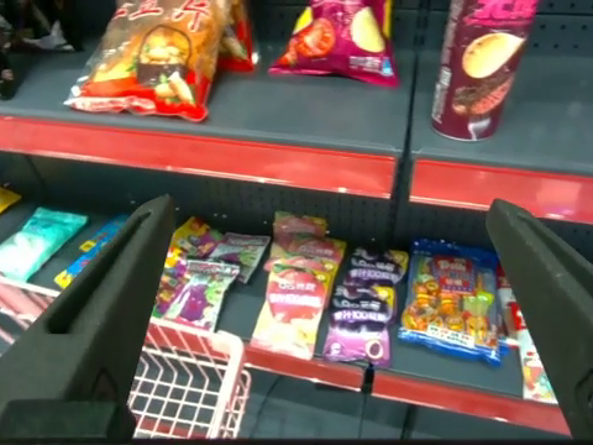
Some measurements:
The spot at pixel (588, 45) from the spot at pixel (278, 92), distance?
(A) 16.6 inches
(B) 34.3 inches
A
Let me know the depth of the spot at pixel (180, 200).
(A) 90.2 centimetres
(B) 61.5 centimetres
A
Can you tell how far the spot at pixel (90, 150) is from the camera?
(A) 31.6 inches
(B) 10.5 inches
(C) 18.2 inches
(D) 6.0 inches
C
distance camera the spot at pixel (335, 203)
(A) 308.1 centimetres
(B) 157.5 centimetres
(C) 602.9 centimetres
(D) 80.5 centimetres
D
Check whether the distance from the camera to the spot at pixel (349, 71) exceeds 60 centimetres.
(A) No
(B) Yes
A
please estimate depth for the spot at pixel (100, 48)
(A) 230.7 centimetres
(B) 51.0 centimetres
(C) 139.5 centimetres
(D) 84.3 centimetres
B
